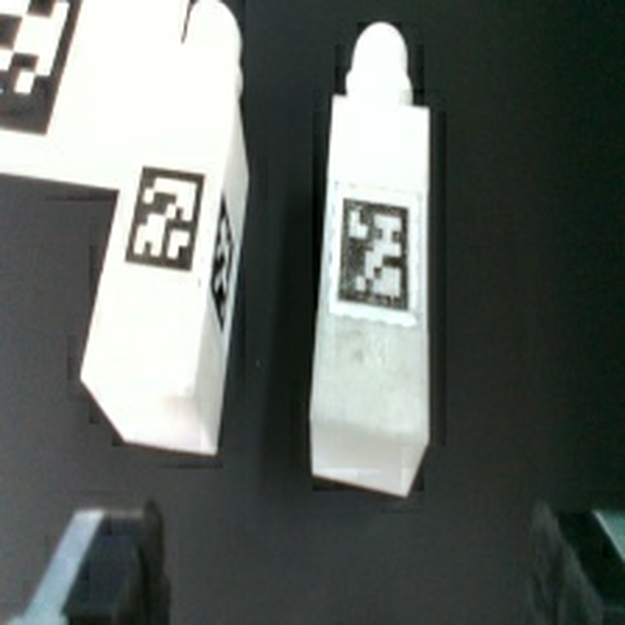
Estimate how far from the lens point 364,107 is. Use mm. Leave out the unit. 139
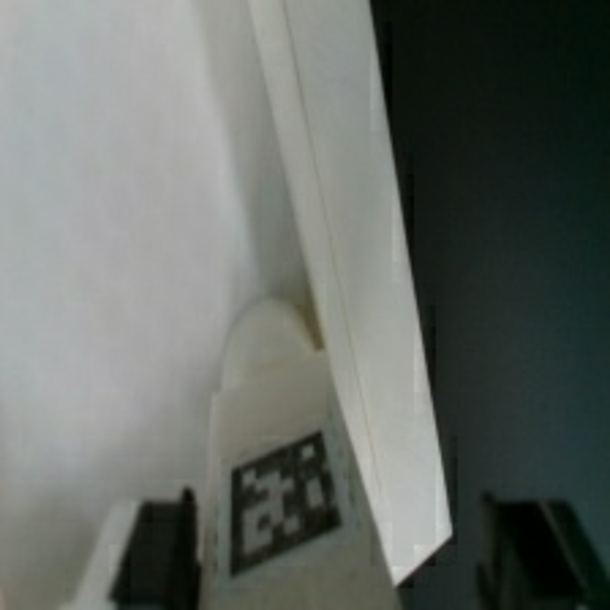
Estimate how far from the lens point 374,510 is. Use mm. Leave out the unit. 133
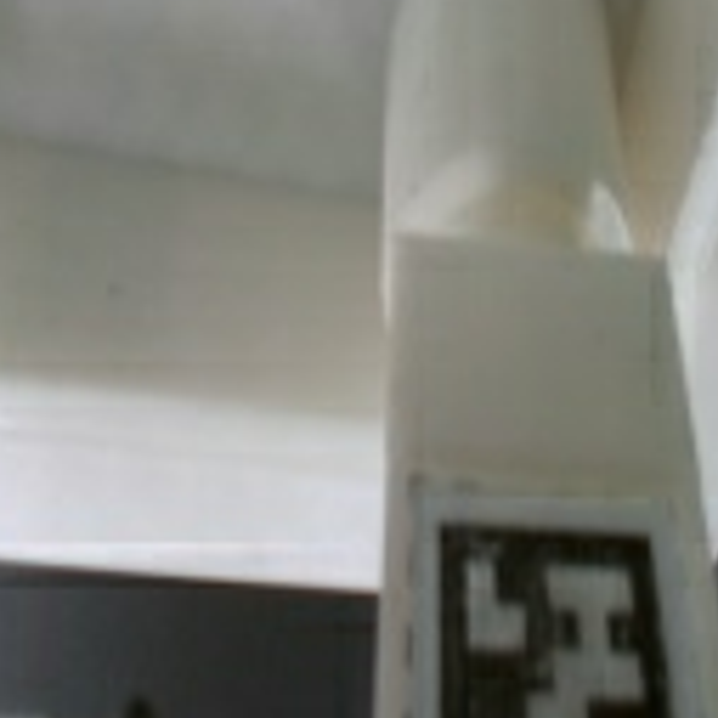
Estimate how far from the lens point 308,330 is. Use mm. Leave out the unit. 131
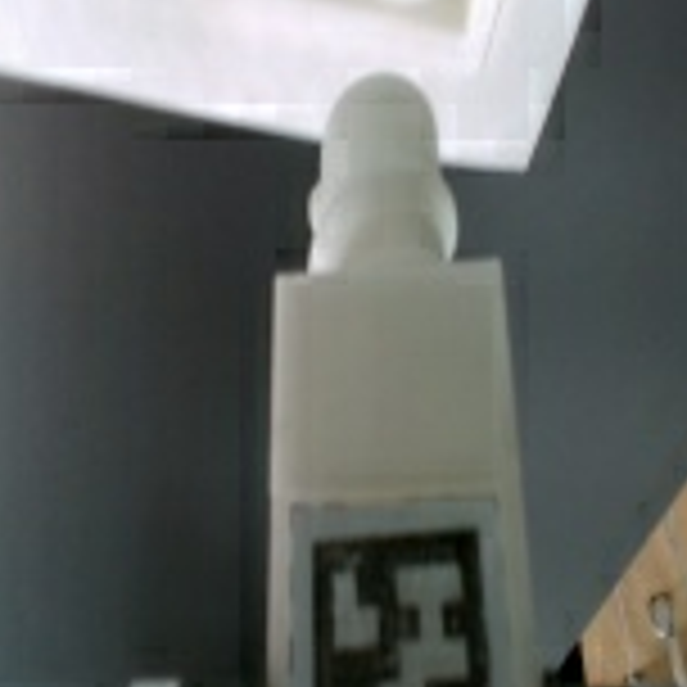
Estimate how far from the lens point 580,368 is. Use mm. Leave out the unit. 292
